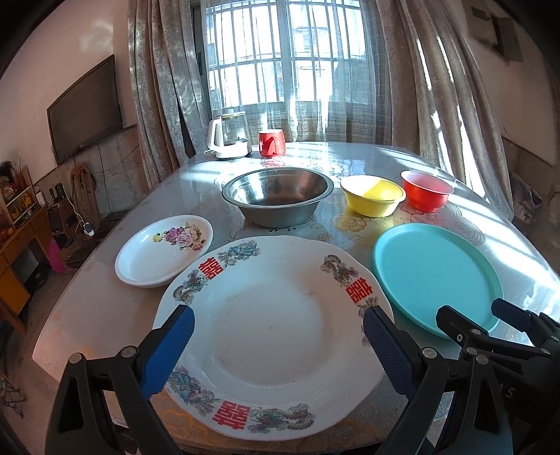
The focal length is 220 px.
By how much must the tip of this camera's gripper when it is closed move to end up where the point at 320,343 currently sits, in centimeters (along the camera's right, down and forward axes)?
(3.5, 4.9, 3.6)

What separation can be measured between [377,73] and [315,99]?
1.380ft

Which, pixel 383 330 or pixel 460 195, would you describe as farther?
pixel 460 195

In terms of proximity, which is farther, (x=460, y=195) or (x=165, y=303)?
(x=460, y=195)

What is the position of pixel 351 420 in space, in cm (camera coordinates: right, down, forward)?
(5.5, 13.3, 11.5)

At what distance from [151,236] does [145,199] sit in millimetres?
257

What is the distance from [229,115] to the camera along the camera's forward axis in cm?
61.6

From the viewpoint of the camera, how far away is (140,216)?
409 mm

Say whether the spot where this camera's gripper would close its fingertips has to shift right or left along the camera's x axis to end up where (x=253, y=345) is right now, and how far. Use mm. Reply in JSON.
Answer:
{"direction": "left", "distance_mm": 22}

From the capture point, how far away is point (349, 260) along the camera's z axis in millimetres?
204

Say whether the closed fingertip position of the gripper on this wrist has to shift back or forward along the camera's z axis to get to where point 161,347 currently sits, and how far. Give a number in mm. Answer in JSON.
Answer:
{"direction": "back", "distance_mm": 60}

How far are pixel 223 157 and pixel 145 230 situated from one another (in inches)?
18.66

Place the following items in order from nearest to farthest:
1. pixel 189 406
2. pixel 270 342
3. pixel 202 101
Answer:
pixel 189 406, pixel 270 342, pixel 202 101

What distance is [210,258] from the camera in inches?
8.71

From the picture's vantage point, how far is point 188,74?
31.01 inches

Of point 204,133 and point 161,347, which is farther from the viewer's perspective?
point 204,133

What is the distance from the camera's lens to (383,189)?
36.7 centimetres

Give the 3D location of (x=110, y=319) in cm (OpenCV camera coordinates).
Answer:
(-21.0, 9.3, 19.5)

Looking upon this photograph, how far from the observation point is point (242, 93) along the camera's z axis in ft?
3.27

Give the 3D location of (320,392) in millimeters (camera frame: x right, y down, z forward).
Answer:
(28, 102, 121)

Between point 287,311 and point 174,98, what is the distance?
3.826 feet

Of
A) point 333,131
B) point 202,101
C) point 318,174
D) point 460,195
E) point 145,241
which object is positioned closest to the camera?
point 145,241

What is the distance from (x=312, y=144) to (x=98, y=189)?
5.448 feet

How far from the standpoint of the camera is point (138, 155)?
1.15m

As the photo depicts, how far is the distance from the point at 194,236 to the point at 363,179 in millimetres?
320

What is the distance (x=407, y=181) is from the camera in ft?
1.11

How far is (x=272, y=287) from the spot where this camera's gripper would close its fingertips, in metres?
0.09
